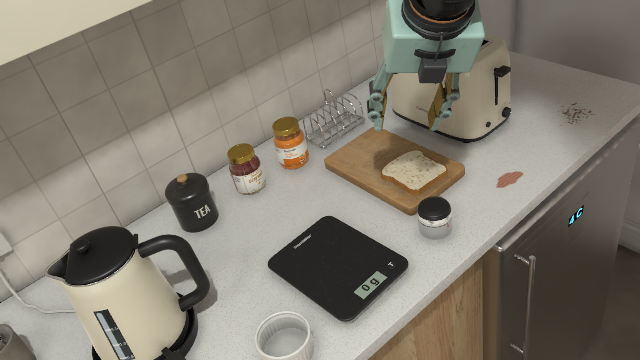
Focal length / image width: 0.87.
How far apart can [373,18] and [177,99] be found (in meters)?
0.587

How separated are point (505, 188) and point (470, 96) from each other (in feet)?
0.677

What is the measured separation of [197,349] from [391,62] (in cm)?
57.0

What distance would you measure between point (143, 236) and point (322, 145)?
1.504ft

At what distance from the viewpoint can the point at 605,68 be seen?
70.19 inches

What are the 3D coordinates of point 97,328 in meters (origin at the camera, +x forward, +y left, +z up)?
(0.852, 0.339, -0.226)

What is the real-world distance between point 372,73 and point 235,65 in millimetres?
452

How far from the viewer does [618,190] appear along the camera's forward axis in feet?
4.517

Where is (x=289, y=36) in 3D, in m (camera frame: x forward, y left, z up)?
(1.328, 0.072, 0.341)

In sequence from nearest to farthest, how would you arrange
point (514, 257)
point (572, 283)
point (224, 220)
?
point (514, 257), point (224, 220), point (572, 283)

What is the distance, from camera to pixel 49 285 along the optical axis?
3.717ft

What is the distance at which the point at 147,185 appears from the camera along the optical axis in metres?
1.234

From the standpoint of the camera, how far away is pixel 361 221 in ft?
3.646

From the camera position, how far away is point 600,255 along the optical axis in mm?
1486

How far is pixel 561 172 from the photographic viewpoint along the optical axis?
111.6 centimetres

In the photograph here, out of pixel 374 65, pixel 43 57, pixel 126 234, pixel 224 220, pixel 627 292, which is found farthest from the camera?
pixel 627 292

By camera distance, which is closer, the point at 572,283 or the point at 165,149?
the point at 165,149

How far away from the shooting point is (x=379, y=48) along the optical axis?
1.540m

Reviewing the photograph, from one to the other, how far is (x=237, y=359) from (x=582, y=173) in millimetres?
814

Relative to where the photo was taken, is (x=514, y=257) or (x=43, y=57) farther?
(x=514, y=257)

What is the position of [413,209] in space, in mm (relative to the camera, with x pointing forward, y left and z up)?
(1086, -182, -57)

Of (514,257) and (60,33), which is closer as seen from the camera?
(60,33)

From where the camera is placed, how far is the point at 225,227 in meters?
1.173
